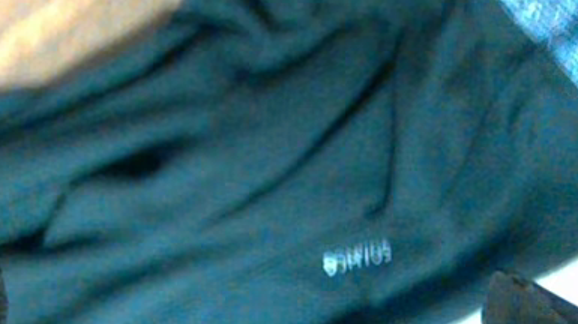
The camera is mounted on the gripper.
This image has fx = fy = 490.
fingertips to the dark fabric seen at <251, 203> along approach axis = 5.7in
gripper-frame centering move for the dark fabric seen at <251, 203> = 0.1in right; 2.8in down
